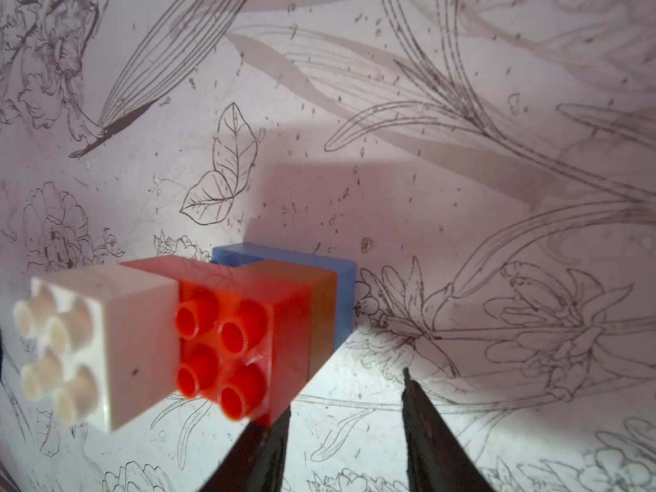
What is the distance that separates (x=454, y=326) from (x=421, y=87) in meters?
0.085

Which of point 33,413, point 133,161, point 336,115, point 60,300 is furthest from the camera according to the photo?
point 33,413

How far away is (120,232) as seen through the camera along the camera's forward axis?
19.3 centimetres

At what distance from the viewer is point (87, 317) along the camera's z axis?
0.068m

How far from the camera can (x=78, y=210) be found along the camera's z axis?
213 mm

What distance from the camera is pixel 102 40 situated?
7.04 inches

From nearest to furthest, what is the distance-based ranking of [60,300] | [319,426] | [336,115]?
[60,300] → [336,115] → [319,426]

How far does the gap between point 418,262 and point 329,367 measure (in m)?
0.063

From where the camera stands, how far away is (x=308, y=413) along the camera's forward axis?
0.140 metres

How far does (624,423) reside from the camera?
84 millimetres

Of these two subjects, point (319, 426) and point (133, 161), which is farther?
point (133, 161)

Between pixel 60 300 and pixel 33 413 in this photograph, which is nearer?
pixel 60 300

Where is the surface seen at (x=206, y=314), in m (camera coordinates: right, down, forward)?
(-0.031, 0.016, 0.074)

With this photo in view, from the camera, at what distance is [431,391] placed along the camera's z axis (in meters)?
0.111

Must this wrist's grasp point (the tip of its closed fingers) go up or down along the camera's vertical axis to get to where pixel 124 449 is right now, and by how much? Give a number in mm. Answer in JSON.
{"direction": "down", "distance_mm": 94}

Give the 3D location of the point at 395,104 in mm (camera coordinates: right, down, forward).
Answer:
(26, -51, 104)

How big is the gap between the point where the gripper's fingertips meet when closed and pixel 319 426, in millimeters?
55

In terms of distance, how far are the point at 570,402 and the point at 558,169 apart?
0.073 m

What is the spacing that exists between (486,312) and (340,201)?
0.228ft

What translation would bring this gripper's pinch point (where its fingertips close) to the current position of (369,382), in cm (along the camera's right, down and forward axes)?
(1.2, 0.7, 2.7)

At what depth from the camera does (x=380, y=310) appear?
0.117m

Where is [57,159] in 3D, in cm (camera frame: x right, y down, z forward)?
(-20.0, -6.0, 21.8)

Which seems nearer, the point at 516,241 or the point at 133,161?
the point at 516,241

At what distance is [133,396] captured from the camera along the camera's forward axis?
0.247ft

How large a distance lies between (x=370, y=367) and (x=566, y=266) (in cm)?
8.2

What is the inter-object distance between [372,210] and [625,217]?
0.080 m

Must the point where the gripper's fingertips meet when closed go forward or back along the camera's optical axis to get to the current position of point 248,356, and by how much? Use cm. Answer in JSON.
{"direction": "back", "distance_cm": 2.3}
